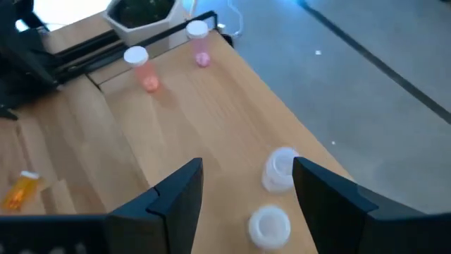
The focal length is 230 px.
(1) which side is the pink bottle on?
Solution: Left
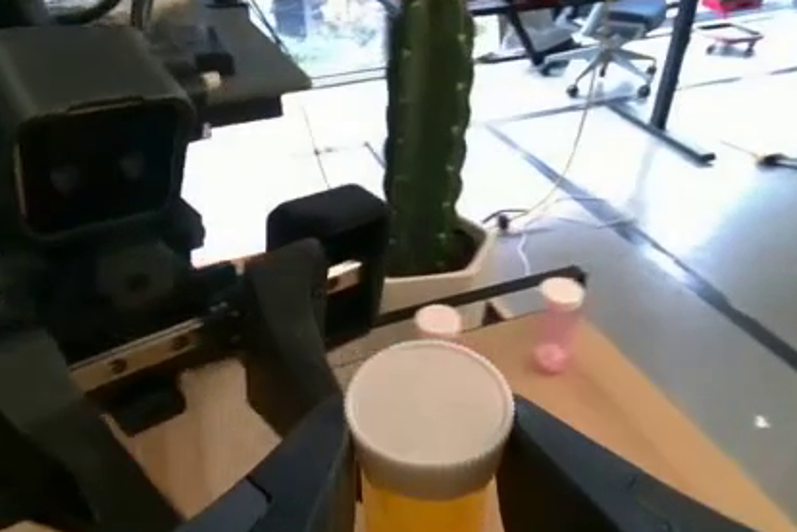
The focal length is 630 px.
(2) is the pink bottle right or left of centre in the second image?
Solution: Right
